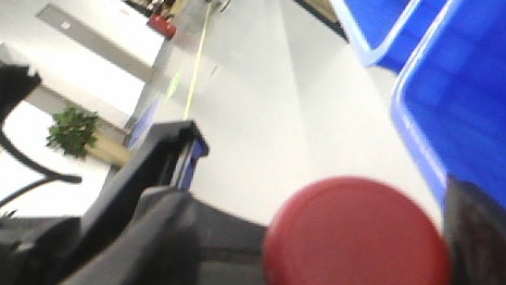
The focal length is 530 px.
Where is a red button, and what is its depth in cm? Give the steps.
Pixel: (356, 260)
Opposite edges: (264, 265), (448, 265)
Size in pixels = 448 - 264 = 184 px
Physical size ~ 3.6 cm
Depth = focal length * physical size / size in pixels = 530 * 3.6 / 184 = 10.4 cm
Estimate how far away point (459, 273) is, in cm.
10.5
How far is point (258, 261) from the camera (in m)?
0.16
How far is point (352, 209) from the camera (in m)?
0.11
